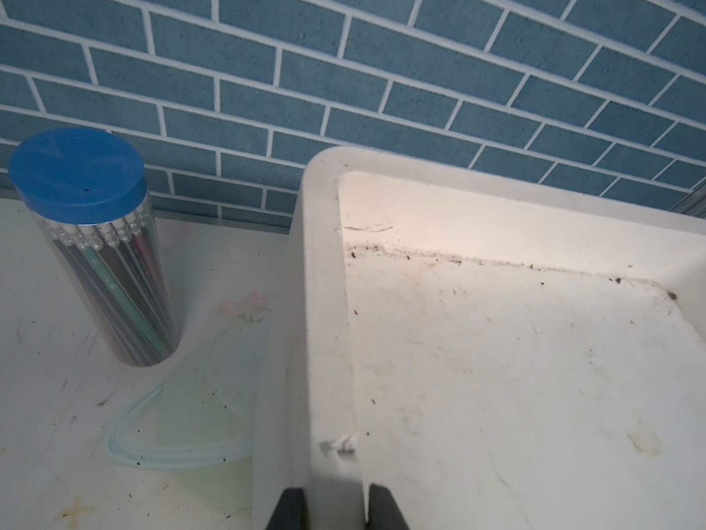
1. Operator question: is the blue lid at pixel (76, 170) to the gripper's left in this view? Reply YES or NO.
YES
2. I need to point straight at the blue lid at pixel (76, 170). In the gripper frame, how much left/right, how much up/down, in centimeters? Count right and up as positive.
[-15.4, 6.7]
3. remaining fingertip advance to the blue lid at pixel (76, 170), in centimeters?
14.6
